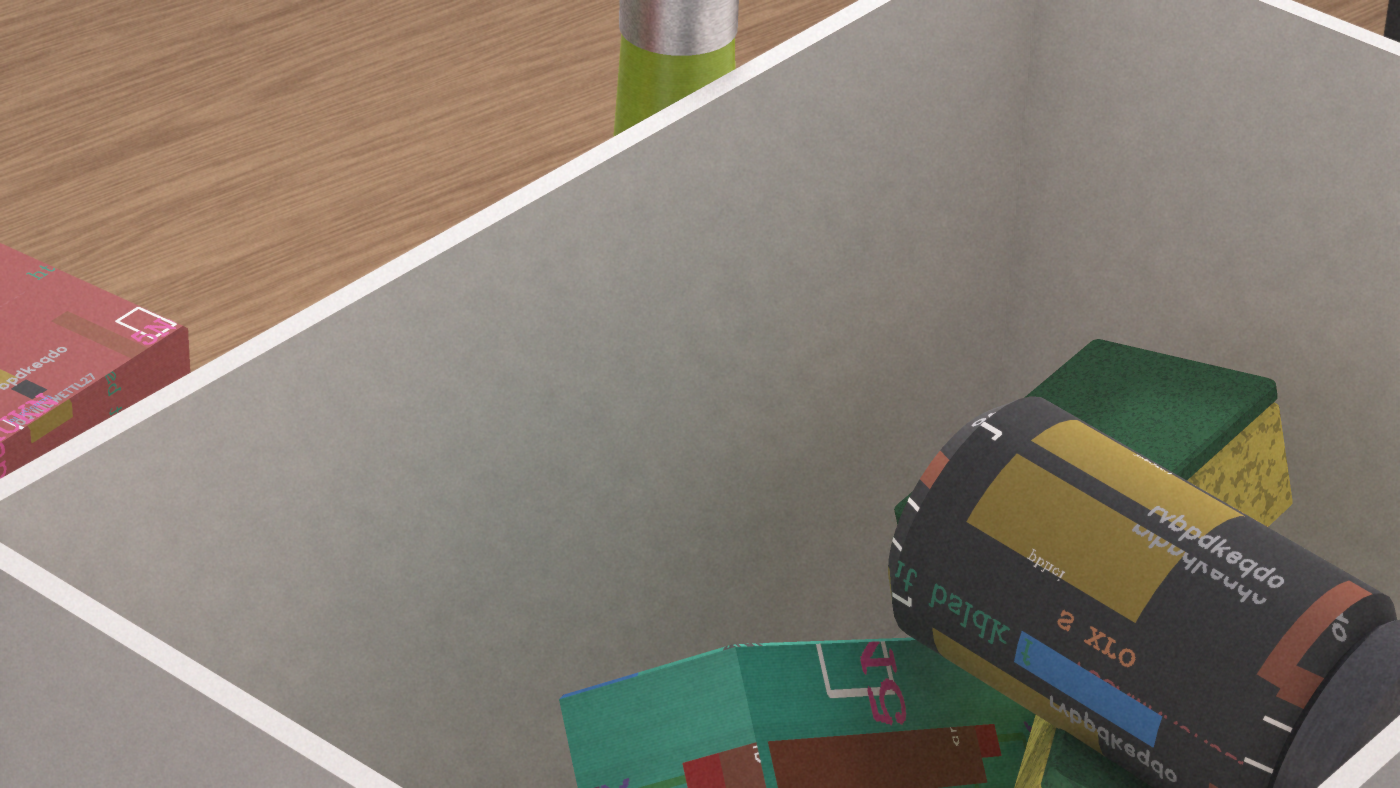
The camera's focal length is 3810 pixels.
the point at 603,655 depth (from camera) (m): 0.979
the point at 699,701 or the point at 1066,24 in front: point at 699,701
nearer of the point at 1397,671 and the point at 1085,50: point at 1397,671
greater camera distance (the point at 12,130, the point at 1027,612): point at 12,130
